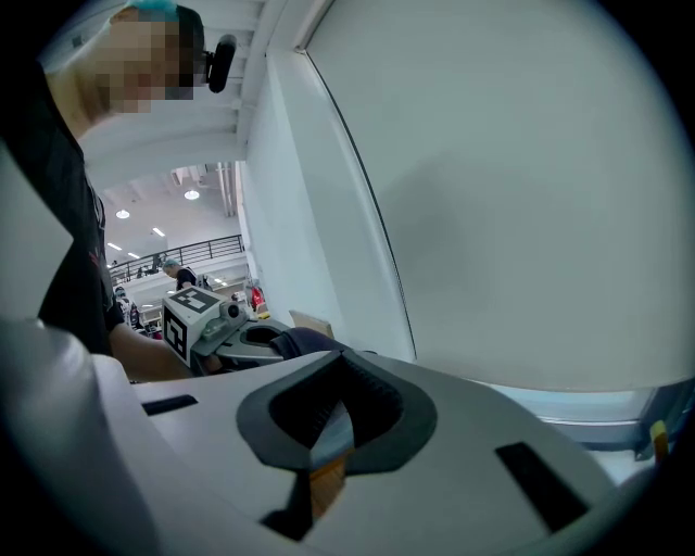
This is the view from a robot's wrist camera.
Relative to the camera, the spot at <217, 269> is deeper than the spot at <381, 199> by 466.9 centimeters.
From the viewpoint of this photo, the spot at <219, 243> is 528.0 centimeters away.
The estimated depth of the spot at <384, 185> from the camera is 48.3 centimeters.
The camera is separated from the spot at <366, 156> by 50.8 centimeters.
The spot at <378, 142> lies at roughly 45.1 centimeters from the camera.
distance from the spot at <219, 243> to the spot at <366, 156> is roughly 684.2 centimeters
The spot at <484, 282> has a depth from the camera of 31.6 centimeters.
